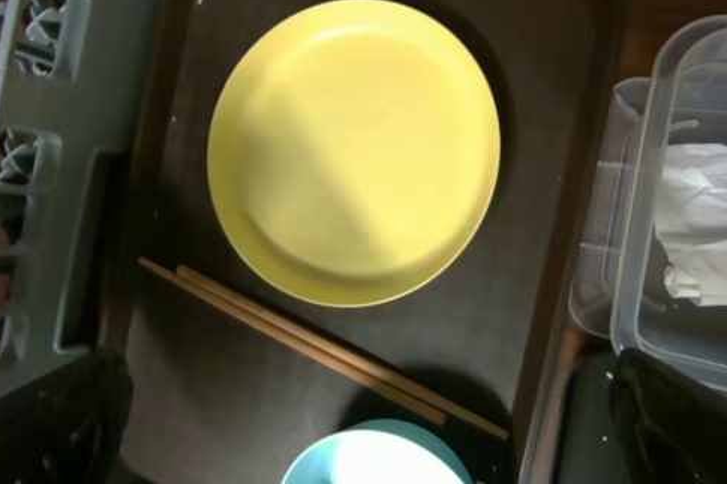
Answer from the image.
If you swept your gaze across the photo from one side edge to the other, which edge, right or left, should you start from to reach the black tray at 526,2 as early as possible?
right
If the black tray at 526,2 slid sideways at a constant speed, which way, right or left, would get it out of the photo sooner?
right
